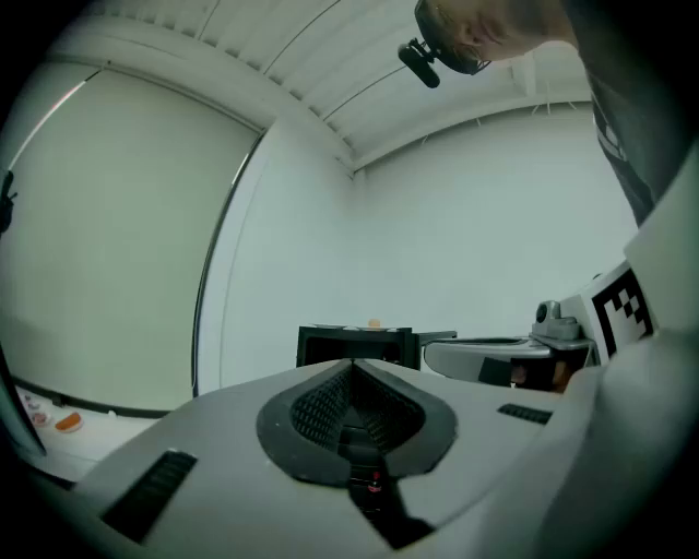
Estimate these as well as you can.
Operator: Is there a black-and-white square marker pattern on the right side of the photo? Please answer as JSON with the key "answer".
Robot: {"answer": "yes"}
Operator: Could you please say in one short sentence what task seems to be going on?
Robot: A person wearing head-mounted gear seems to be using a gripper near some tabletop items, though the exact task isn't clear.
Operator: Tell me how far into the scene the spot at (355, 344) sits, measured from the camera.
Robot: It's 553 millimetres away.
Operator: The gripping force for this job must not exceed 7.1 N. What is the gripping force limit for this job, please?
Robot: 7.1 N
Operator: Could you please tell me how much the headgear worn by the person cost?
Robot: The photo can't show its price.
